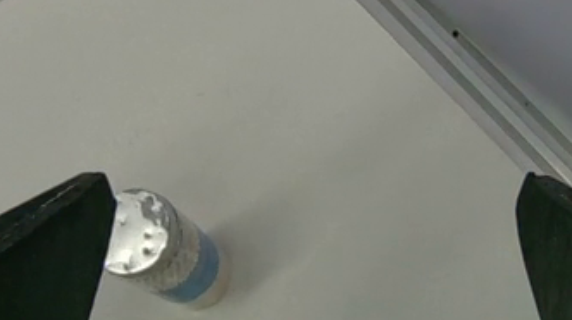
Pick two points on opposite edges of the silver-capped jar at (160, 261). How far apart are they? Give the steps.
Physical span ~ 5.3 cm
Edges: (148, 287), (182, 214)
Apparent span = sqrt((182 - 148)**2 + (287 - 214)**2) = 81 px
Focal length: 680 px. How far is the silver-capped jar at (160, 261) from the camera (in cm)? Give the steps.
Distance = focal length * physical span / apparent span = 680 * 5.3 / 81 = 44.5 cm
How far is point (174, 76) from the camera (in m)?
0.659
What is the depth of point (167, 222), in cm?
43.6
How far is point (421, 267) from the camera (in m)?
0.544
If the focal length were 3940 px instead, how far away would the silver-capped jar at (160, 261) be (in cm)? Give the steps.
Distance = focal length * physical span / apparent span = 3940 * 5.3 / 81 = 257.8 cm
